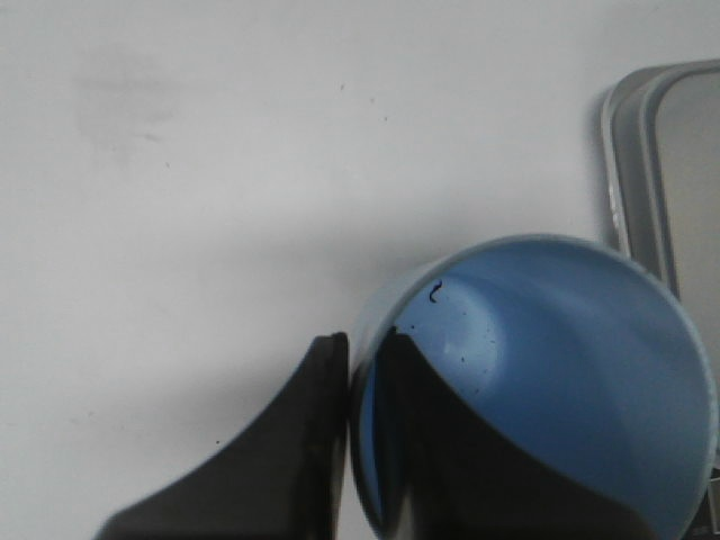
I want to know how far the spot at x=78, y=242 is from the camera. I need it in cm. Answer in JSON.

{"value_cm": 21.3}

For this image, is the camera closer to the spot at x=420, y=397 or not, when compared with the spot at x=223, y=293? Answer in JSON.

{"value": true}

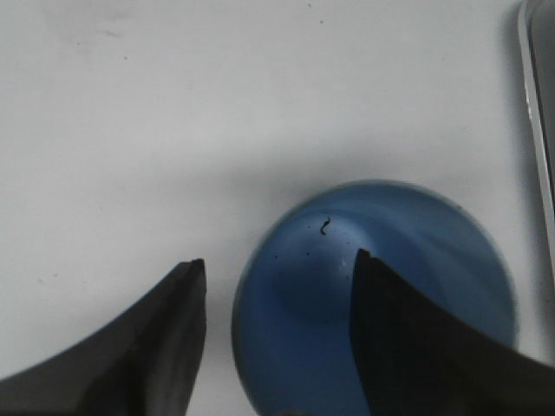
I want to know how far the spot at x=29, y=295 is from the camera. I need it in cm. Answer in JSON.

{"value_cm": 18.1}

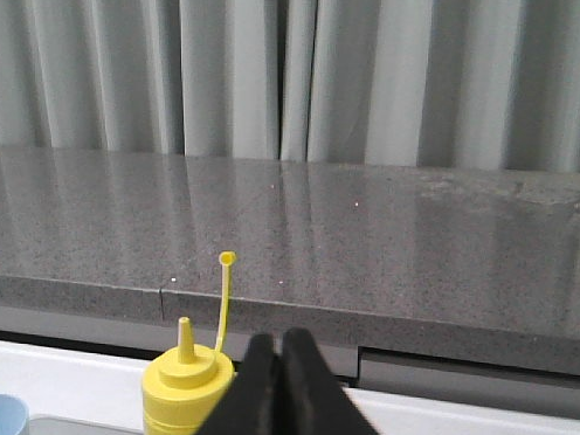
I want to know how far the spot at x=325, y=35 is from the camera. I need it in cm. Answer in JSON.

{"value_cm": 112.9}

